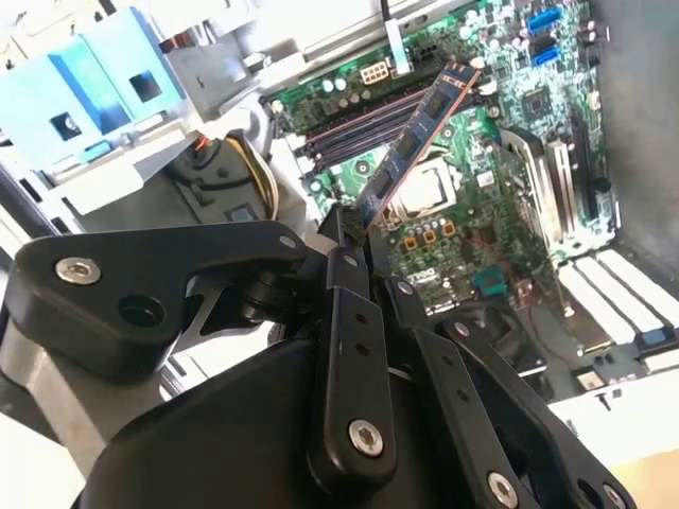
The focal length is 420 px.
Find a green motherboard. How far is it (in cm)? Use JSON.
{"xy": [470, 243], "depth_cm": 39.3}
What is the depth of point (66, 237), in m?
0.073
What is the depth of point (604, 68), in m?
0.313
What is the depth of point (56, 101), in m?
0.182
